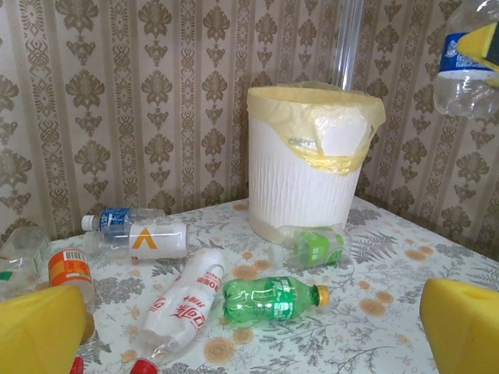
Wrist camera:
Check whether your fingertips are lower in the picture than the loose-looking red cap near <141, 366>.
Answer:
No.
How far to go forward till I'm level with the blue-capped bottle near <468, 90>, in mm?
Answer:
294 millimeters.
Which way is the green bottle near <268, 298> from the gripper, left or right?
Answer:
Right.
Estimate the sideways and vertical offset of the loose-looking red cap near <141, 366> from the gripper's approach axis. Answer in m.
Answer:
Left by 0.122 meters, down by 0.296 meters.
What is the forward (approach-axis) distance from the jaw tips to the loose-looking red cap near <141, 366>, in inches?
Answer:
7.1 inches.
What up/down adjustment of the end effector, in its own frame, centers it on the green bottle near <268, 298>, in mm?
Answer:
Down by 294 millimeters.
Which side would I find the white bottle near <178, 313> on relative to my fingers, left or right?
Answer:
Left.
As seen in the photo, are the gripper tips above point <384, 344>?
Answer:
Yes.
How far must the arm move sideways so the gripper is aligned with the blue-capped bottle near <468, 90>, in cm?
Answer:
Right by 24.0 centimeters.
